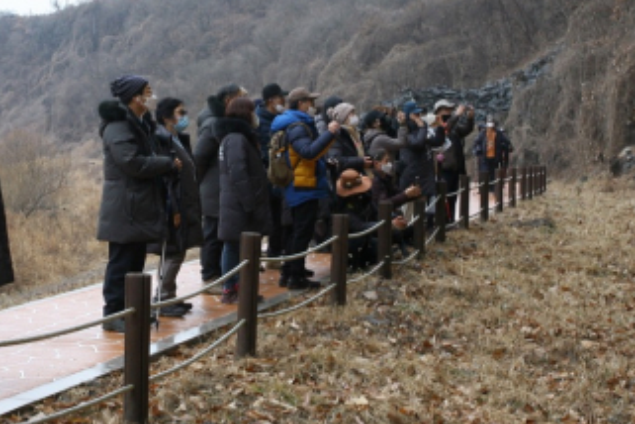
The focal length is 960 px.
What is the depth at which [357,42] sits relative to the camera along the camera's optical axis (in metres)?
57.9

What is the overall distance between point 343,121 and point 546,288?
2.82 meters

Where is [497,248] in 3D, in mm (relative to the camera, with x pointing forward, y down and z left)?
(12908, 451, -2272)

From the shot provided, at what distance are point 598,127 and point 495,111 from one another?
10135 mm

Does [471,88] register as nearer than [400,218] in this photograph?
No

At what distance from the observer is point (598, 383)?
7221 millimetres

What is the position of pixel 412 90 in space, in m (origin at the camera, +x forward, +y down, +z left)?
(43.72, -5.45, -4.17)

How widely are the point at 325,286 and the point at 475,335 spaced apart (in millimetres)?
1675

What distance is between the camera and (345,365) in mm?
7177

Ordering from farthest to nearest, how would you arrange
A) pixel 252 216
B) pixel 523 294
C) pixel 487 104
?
pixel 487 104 → pixel 523 294 → pixel 252 216

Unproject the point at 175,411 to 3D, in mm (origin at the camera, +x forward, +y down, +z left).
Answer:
(6017, 1232, 887)

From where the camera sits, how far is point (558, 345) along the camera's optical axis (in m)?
8.25

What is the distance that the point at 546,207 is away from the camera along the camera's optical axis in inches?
731

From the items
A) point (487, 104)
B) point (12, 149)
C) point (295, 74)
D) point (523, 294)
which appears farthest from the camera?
point (295, 74)

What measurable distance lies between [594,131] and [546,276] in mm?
17675

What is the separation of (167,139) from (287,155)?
170cm

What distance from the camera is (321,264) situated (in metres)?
11.3

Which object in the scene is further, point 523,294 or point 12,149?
point 12,149

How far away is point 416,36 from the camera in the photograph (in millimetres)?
55057

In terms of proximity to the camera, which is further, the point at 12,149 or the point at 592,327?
the point at 12,149

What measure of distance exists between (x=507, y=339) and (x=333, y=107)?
312cm

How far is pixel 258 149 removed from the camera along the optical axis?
28.4 feet

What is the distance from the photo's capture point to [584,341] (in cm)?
844
